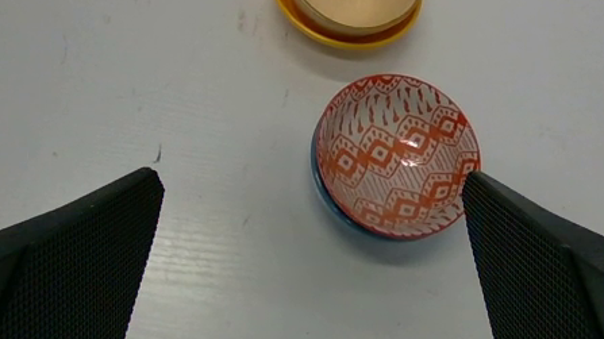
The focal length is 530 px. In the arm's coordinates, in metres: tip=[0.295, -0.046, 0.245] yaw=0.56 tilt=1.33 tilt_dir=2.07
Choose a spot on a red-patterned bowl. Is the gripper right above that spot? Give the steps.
Red-patterned bowl: at (396, 145)
Where the gripper would land: (241, 288)
Offset right in the picture ≈ 0.108 m
Offset up in the picture ≈ 0.108 m
Picture right, in the arm's axes = (cos(yaw), sin(yaw)) = (cos(0.56), sin(0.56)) = (0.847, 0.531)
Picture up, in the arm's axes = (-sin(yaw), cos(yaw)) = (-0.531, 0.847)
Move = offset right * picture right + offset up * picture up = 0.108 * (0.847, 0.531) + 0.108 * (-0.531, 0.847) = (0.034, 0.149) m
New position = tip + move = (0.295, -0.046) + (0.034, 0.149) = (0.329, 0.103) m
Length of the move = sqrt(0.034^2 + 0.149^2) = 0.153 m
Lined up (within 0.02 m)? 0.153 >= 0.02, so no
